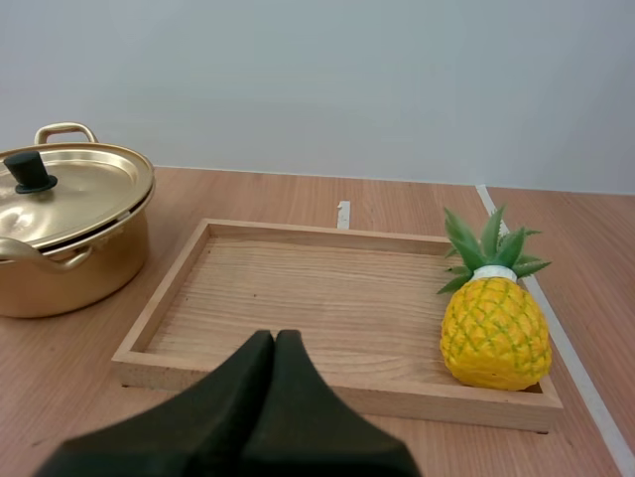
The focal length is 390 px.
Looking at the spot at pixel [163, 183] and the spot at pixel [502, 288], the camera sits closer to the spot at pixel [502, 288].
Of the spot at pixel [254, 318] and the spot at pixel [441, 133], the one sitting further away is the spot at pixel [441, 133].
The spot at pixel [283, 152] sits 47.3 cm from the camera.
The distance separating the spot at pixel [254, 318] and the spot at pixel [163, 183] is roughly 26.3 cm.
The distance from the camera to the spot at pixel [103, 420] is 22.3 cm.
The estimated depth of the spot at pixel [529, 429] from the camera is 22.3 cm.
